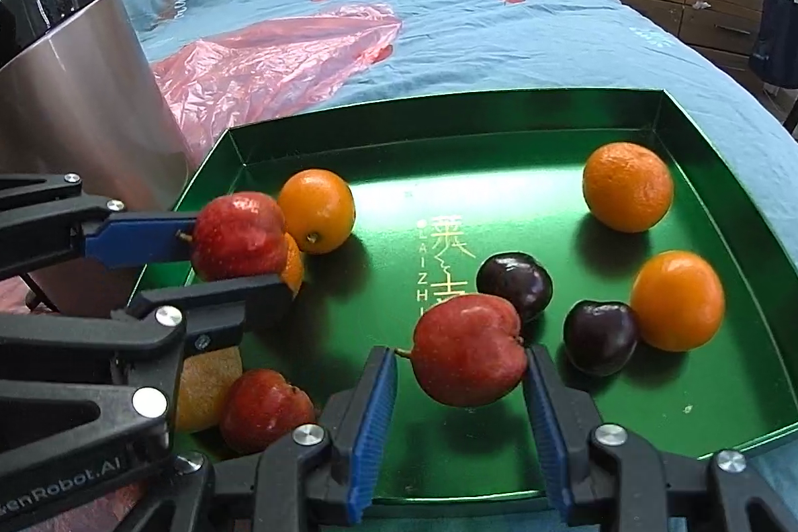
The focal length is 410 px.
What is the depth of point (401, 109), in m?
0.245
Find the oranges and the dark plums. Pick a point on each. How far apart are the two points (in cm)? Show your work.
Oranges: pixel (628, 187), depth ~ 17.2 cm
Dark plums: pixel (515, 283), depth ~ 14.9 cm
Difference across the image ~ 6.8 cm
Depth difference = 17.2 - 14.9 = 2.3 cm
Straight-line distance = sqrt(difference across the image**2 + depth difference**2) = sqrt(6.8**2 + 2.3**2) = 7.2 cm
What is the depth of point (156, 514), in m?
0.048
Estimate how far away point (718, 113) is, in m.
0.274
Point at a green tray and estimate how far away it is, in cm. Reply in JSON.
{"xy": [741, 246], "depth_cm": 17.0}
